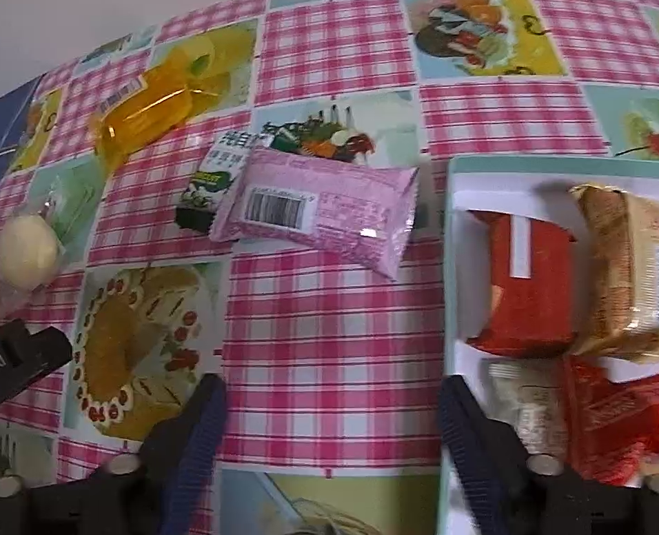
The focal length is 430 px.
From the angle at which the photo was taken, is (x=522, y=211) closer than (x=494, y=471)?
No

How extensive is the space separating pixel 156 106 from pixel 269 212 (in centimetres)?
15.7

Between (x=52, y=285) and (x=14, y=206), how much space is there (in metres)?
0.136

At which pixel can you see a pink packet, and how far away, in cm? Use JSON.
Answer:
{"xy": [322, 212], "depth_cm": 21.4}

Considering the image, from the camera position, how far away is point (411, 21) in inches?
12.14

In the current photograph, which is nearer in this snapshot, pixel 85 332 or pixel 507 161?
pixel 507 161

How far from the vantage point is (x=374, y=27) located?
314 mm

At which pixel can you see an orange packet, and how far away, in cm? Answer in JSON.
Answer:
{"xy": [146, 116], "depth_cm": 29.2}

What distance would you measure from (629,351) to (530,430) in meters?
0.060

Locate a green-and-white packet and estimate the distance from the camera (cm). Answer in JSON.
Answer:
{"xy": [211, 191], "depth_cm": 24.7}

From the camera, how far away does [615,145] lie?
23.2cm

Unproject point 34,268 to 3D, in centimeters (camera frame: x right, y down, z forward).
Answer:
(-21.9, 0.1, 26.0)

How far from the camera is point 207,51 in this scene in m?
0.347

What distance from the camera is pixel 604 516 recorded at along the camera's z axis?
0.060m

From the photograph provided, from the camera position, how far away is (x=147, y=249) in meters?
0.274

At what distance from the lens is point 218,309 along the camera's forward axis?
0.243 metres

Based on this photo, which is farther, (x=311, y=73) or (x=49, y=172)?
(x=49, y=172)

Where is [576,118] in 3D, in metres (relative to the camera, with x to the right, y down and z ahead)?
(0.172, -0.104, 0.246)

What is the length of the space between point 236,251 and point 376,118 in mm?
130

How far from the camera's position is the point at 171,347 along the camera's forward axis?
239 mm
